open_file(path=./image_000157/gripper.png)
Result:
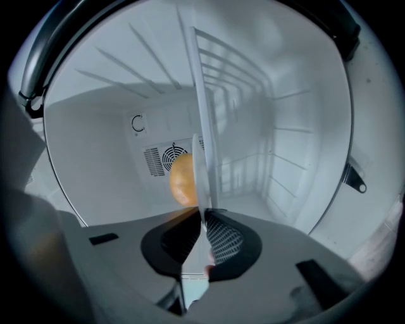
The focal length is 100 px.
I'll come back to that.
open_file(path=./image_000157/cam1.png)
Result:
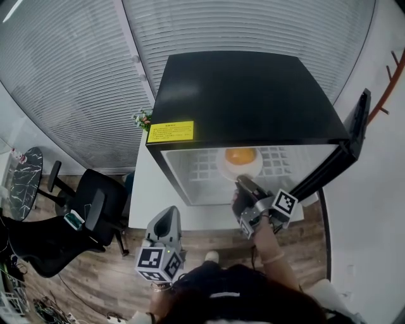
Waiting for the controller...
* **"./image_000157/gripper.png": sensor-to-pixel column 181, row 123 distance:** 224mm.
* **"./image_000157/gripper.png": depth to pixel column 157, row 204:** 309mm.
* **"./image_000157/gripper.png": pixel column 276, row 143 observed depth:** 185mm.
